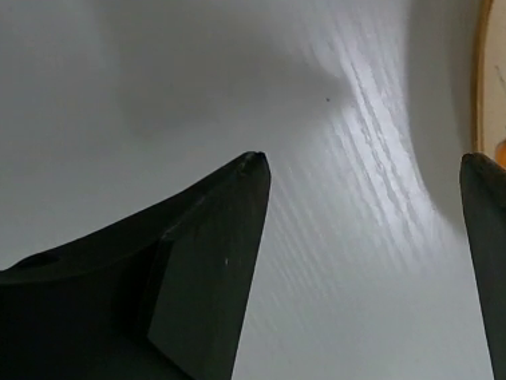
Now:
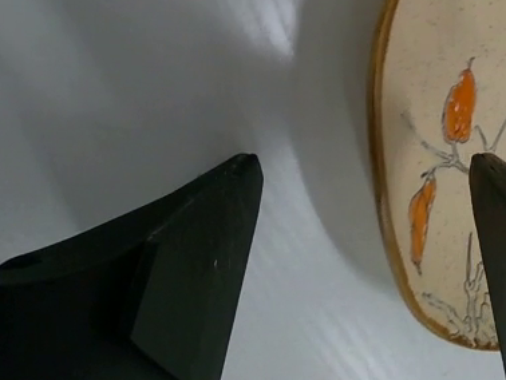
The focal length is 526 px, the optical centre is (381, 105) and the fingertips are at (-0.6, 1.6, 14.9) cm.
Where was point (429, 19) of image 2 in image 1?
out of view
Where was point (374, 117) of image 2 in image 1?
[477, 59]
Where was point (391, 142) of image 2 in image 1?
[486, 89]
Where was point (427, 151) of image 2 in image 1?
out of view
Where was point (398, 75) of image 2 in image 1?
[496, 32]
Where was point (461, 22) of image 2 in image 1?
out of view
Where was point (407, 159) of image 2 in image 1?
[497, 109]
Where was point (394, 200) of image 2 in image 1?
[485, 140]
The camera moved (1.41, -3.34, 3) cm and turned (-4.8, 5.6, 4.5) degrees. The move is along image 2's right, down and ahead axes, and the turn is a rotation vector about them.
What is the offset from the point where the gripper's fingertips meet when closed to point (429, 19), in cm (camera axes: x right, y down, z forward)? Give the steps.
In image 1: out of view, so can't triangulate
Depth by eye ~ 14.9 cm
Right of the camera = (x - centre x) * depth / focal length = (429 - 381) * 14.9 / 526 = 1.4 cm
Down from the camera = (y - centre y) * depth / focal length = (19 - 105) * 14.9 / 526 = -2.4 cm
From the fingertips = (right, down, depth) - fingertips = (1.4, -2.4, 14.9) - (-0.6, 1.6, 14.9) = (2.0, -4.0, 0.0) cm
Between the fingers? no
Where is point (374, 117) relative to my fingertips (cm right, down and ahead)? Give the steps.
In image 1: (477, 59)
Lens distortion: small
Corrected for the turn = (477, 59) rotated by (4.8, -5.6, -4.5) degrees = (420, 10)
Shift in y = 10 - 117 = -107 px
Pixels from centre = 10 - 105 = -95 px
Depth = (focal length * move down - pixels from centre * move ahead) / shift = (526 * (-3.34) - (-95) * 3) / (-107) = (-1756.84 - (-285)) / (-107) = -1471.84 / (-107) = 13.8 cm
Right of the camera = (x - centre x) * depth / focal length = (374 - 381) * 13.8 / 526 = -0.2 cm
Down from the camera = (y - centre y) * depth / focal length = (117 - 105) * 13.8 / 526 = 0.3 cm
From the fingertips = (right, down, depth) - fingertips = (-0.2, 0.3, 13.8) - (-0.6, 1.6, 14.9) = (0.4, -1.3, -1.1) cm
Between the fingers? maybe
